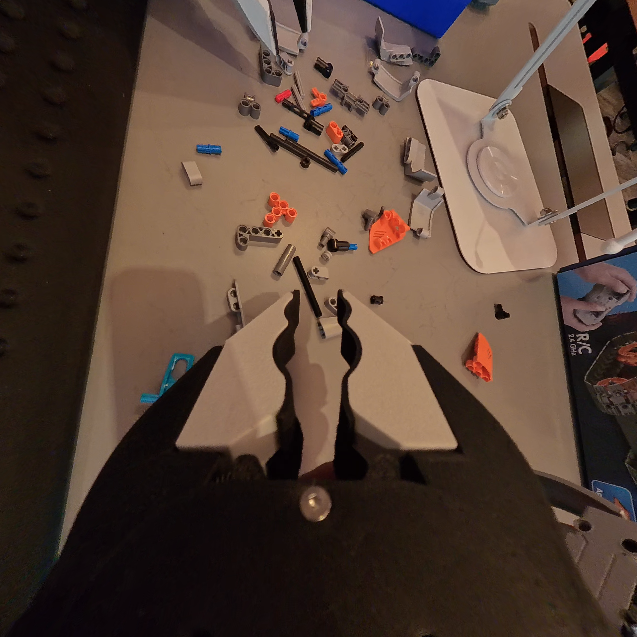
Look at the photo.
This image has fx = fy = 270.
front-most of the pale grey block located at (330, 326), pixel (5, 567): Pixel (5, 567)
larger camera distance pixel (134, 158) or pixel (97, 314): Pixel (134, 158)
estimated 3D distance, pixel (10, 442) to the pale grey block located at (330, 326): 16.3cm
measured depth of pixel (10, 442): 11.0cm
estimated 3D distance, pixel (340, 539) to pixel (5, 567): 15.0cm
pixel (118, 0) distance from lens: 16.6cm
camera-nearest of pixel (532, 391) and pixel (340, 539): Pixel (340, 539)
